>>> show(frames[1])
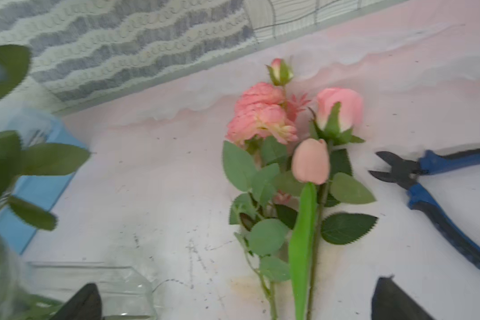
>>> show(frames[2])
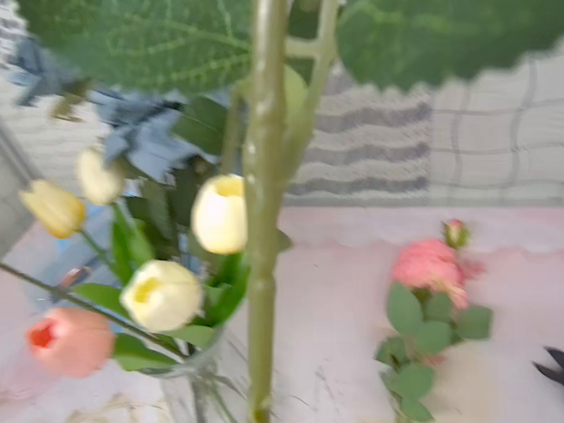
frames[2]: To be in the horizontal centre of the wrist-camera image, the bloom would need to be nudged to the right.
